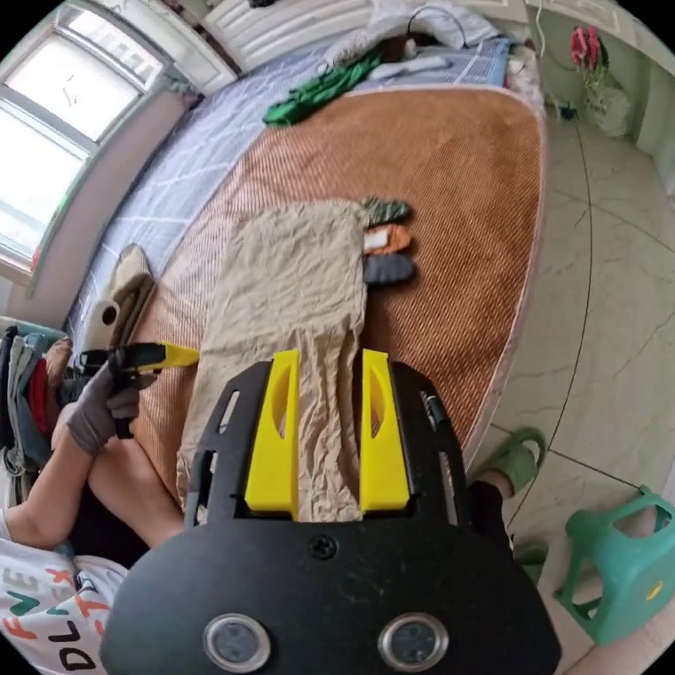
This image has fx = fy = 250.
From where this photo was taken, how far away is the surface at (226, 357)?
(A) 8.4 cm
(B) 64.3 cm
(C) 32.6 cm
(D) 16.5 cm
(C)
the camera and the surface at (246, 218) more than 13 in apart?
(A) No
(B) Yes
(B)
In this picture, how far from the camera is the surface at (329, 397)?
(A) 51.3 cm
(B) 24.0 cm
(B)
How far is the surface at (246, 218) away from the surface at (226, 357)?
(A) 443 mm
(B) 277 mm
(B)
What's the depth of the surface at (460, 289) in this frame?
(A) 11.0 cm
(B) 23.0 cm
(B)
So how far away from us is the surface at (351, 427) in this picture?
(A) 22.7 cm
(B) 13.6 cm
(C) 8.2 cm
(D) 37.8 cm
(A)
